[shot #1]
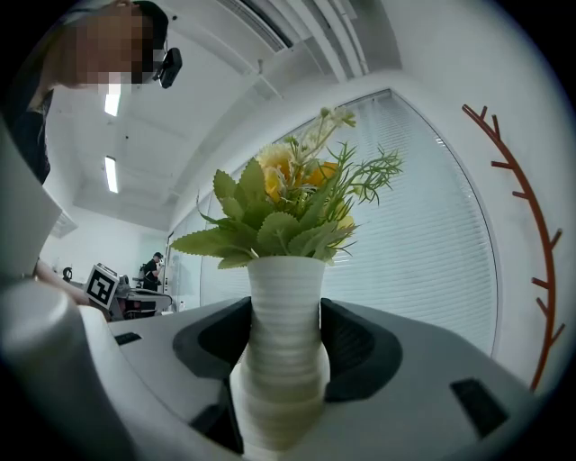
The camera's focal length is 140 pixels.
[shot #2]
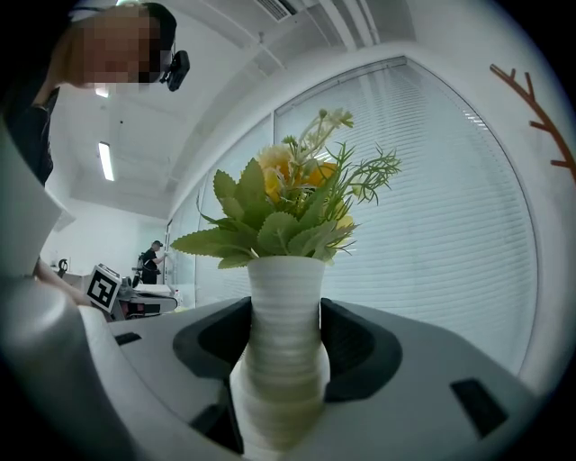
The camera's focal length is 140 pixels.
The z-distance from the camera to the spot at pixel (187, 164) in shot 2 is 81in.
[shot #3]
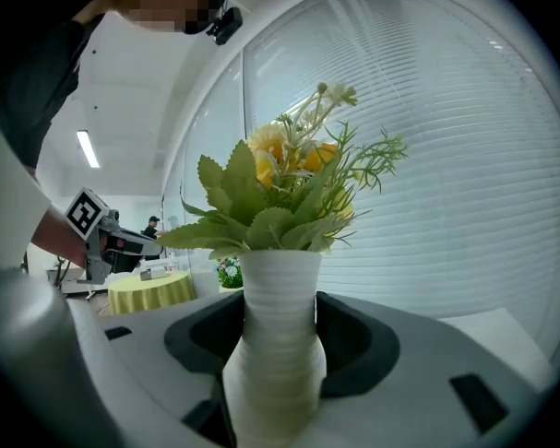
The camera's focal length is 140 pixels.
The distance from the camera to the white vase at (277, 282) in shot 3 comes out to 3in.
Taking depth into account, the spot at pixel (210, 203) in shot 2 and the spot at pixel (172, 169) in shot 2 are 89in apart.
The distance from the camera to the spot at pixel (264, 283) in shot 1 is 4in.
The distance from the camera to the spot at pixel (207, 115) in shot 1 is 54in.
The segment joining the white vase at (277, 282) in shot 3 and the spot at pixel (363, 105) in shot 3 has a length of 15in.
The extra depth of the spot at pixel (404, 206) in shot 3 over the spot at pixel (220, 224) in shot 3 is 4in.
